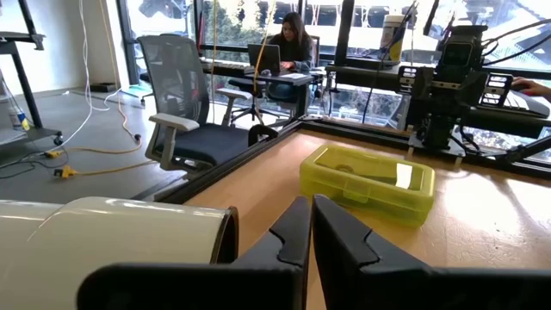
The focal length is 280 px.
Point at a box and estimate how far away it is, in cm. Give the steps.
Location: (380, 184)
Opposite edges: (300, 165), (433, 200)
Size in pixels = √((433 - 300)² + (200 - 165)²) = 138 px
True size ≈ 20.6 cm
Depth = focal length × true size / size in pixels = 280 × 20.6 / 138 = 41.8 cm
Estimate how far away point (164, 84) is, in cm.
163.2
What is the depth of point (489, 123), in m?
0.807
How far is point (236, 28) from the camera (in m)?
3.341
